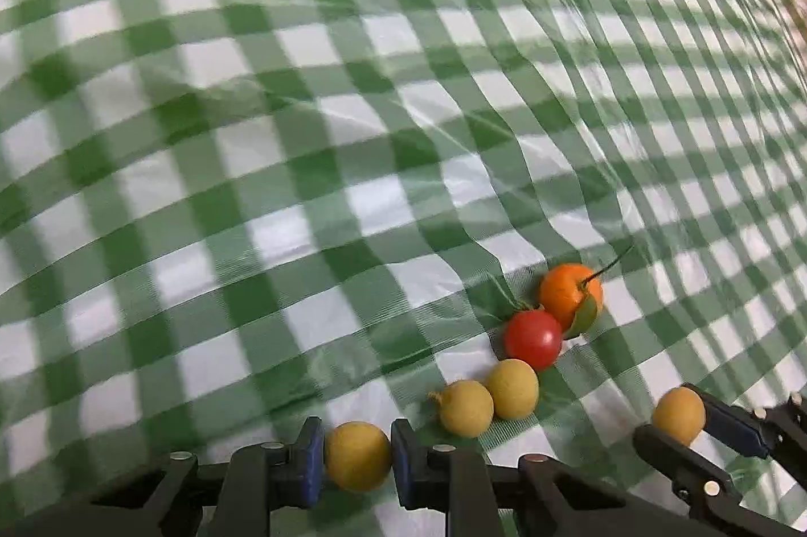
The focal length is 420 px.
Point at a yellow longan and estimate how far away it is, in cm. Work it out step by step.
Pixel: (358, 456)
Endpoints: (358, 421), (358, 492)
Size in the image = 492 - 421 = 71 px
Real size: about 2.3 cm
Distance = focal length * real size / size in the image = 420 * 2.3 / 71 = 13.6 cm
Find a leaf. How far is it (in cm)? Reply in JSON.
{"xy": [584, 316], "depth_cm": 20.5}
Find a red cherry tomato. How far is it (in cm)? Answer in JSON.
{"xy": [533, 339], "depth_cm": 20.0}
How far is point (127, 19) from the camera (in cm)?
16.6
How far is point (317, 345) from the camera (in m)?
0.211
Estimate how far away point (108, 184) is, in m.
0.202
